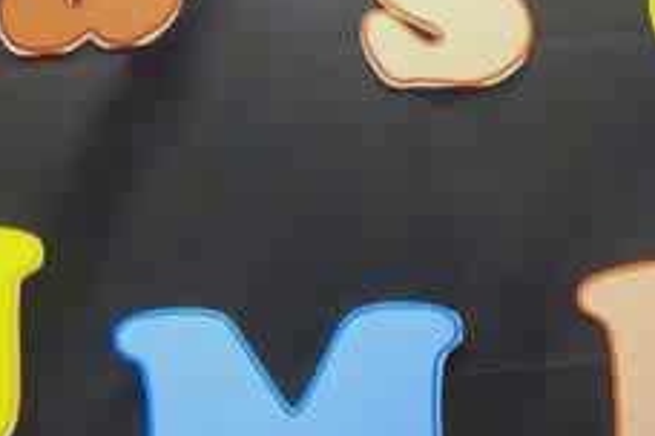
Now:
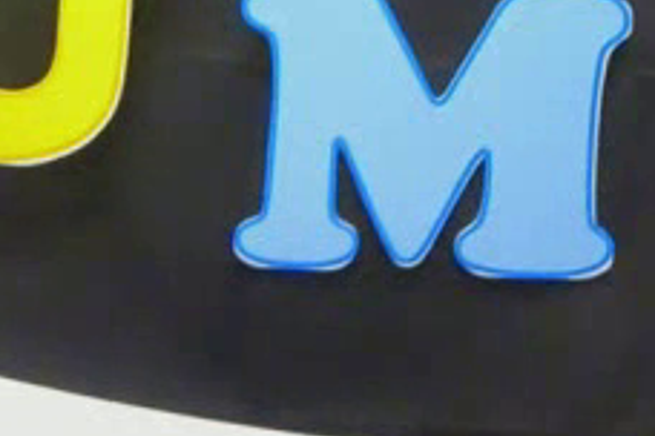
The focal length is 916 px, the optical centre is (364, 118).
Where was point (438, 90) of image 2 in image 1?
[293, 402]
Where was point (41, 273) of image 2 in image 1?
out of view
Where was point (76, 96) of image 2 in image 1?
out of view
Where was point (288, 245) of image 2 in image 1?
out of view
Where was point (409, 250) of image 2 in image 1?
out of view
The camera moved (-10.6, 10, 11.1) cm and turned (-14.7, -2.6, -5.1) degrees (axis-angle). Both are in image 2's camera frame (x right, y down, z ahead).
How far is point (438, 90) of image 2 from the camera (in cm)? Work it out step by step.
Same point in image 1: (293, 402)
Lens distortion: too large to triangulate
Depth by eye ≈ 73.1 cm
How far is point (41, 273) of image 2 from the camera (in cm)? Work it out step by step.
Same point in image 1: out of view, so can't triangulate
Depth by eye ≈ 76.0 cm
